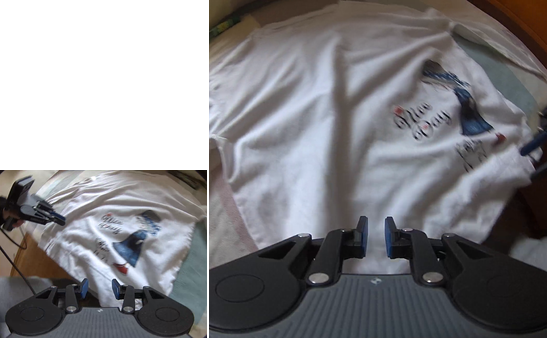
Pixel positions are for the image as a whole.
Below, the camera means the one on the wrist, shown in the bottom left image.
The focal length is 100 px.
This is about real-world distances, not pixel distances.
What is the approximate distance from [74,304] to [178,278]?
21.4cm

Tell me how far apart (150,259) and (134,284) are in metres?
0.068

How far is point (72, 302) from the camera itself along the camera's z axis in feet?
0.215

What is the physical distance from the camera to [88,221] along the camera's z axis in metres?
0.288

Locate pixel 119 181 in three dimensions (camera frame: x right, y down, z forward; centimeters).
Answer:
(8.1, -32.3, 30.2)

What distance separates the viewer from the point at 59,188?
49.3cm

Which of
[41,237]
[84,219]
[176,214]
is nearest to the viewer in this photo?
[176,214]

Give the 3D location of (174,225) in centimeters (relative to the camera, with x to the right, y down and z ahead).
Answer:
(19.6, -8.7, 18.6)

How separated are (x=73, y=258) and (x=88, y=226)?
0.105 metres

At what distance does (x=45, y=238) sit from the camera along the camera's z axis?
36.2 cm

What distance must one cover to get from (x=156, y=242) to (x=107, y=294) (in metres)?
0.172

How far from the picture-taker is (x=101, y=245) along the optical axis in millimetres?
250

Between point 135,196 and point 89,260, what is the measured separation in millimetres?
250

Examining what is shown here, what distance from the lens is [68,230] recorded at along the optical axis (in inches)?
12.31

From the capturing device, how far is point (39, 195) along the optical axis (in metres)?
0.663

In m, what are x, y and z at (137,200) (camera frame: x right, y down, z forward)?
(0.114, -0.181, 0.245)

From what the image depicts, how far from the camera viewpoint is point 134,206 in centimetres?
24.3

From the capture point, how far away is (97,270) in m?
0.237

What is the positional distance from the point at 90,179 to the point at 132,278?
1.718ft

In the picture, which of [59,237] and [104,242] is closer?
[104,242]

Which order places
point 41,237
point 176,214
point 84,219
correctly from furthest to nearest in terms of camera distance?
point 41,237
point 84,219
point 176,214

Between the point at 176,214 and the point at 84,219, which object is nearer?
the point at 176,214
